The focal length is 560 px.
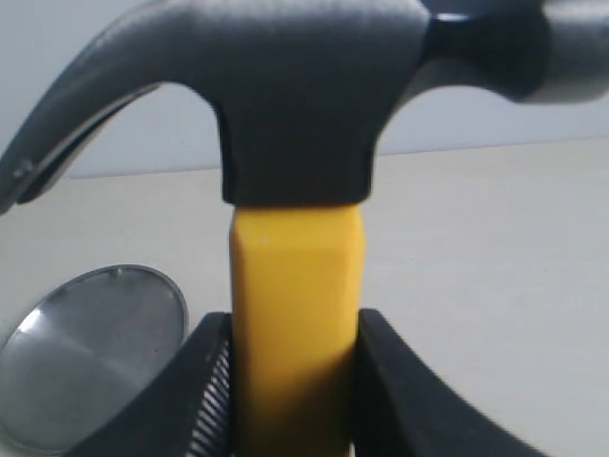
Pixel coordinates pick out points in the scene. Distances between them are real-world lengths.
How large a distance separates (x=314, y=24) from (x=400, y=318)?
469 mm

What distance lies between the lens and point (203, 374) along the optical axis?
0.294ft

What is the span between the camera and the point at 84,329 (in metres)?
0.606

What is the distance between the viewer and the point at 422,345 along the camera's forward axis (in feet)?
1.656

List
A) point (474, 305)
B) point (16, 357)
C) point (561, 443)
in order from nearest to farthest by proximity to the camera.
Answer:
point (561, 443) < point (474, 305) < point (16, 357)

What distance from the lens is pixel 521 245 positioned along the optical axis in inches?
21.76

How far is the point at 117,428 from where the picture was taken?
0.246ft

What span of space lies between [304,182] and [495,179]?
0.568 metres

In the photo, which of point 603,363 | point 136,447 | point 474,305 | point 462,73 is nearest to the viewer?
point 136,447

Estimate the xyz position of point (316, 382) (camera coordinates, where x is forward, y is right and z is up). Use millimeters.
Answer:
(103, 2, -28)

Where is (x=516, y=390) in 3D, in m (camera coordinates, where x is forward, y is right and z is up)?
(0.459, 0.167, -0.127)

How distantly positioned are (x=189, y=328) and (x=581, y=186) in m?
0.427

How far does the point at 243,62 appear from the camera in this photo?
0.085m

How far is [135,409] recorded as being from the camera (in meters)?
0.080

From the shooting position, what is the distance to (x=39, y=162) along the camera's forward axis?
0.314 feet

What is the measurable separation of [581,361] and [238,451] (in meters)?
0.427

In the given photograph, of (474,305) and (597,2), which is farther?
(474,305)

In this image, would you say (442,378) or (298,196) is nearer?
(298,196)

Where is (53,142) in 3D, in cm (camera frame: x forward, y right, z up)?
(9.3, -4.2, 1.5)

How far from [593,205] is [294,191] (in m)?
0.551

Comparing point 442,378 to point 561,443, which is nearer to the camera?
point 561,443

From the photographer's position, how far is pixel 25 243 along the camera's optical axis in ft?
2.436

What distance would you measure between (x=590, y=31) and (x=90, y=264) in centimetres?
67.6
